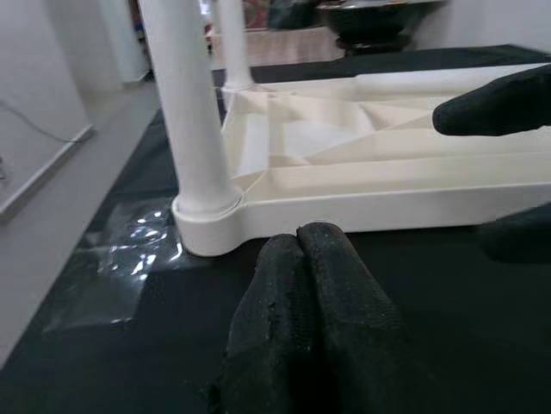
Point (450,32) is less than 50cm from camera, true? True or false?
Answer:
false
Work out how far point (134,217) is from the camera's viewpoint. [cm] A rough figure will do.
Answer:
Roughly 32cm.
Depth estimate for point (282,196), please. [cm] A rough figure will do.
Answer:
Somewhere near 30cm.
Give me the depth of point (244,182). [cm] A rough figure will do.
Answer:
Approximately 29cm.
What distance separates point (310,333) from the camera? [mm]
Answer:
Estimated at 63mm.
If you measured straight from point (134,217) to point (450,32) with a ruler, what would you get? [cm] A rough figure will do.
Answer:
Close to 110cm.
